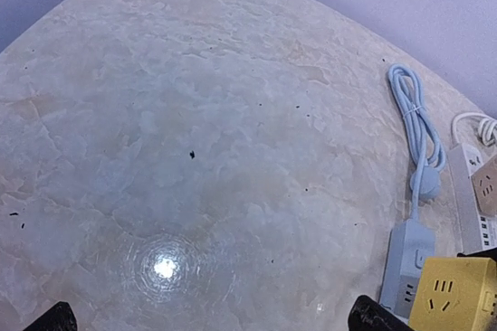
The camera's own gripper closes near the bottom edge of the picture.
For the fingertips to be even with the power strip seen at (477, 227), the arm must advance 154 millimeters.
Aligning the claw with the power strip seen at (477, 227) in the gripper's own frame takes 319 millimeters right and 106 millimeters down.
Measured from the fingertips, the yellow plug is 183 millimeters away.
